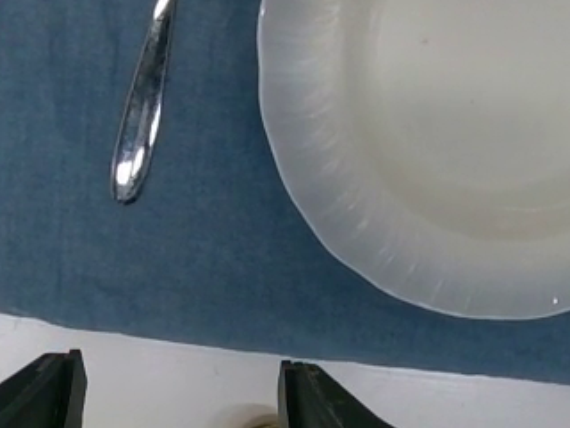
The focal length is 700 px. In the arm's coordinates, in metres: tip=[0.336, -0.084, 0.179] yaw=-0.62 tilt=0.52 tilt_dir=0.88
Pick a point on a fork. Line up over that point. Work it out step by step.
Fork: pixel (146, 93)
Going straight down, the gripper lands at: (177, 199)
Gap right in the picture ~ -0.012 m
Gap up in the picture ~ 0.044 m
Picture right, in the arm's axes = (cos(yaw), sin(yaw)) = (cos(-0.62), sin(-0.62)) = (0.814, -0.581)
Picture up, in the arm's axes = (-sin(yaw), cos(yaw)) = (0.581, 0.814)
Move = gap right * picture right + gap up * picture up = -0.012 * (0.814, -0.581) + 0.044 * (0.581, 0.814) = (0.016, 0.043) m
Target = tip + move = (0.336, -0.084) + (0.016, 0.043) = (0.352, -0.041) m
Distance to move = sqrt(0.016**2 + 0.043**2) = 0.046 m
Lined up to begin with (within 0.02 m)? 0.046 >= 0.02, so no
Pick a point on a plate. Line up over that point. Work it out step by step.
Plate: pixel (519, 52)
Going straight down, the gripper lands at: (177, 199)
Gap right in the picture ~ 0.136 m
Gap up in the picture ~ 0.060 m
Picture right, in the arm's axes = (cos(yaw), sin(yaw)) = (cos(-0.62), sin(-0.62)) = (0.814, -0.581)
Picture up, in the arm's axes = (-sin(yaw), cos(yaw)) = (0.581, 0.814)
Move = gap right * picture right + gap up * picture up = 0.136 * (0.814, -0.581) + 0.060 * (0.581, 0.814) = (0.146, -0.030) m
Target = tip + move = (0.336, -0.084) + (0.146, -0.030) = (0.482, -0.114) m
Distance to move = sqrt(0.146**2 + (-0.030)**2) = 0.149 m
Lined up to begin with (within 0.02 m)? 0.149 >= 0.02, so no
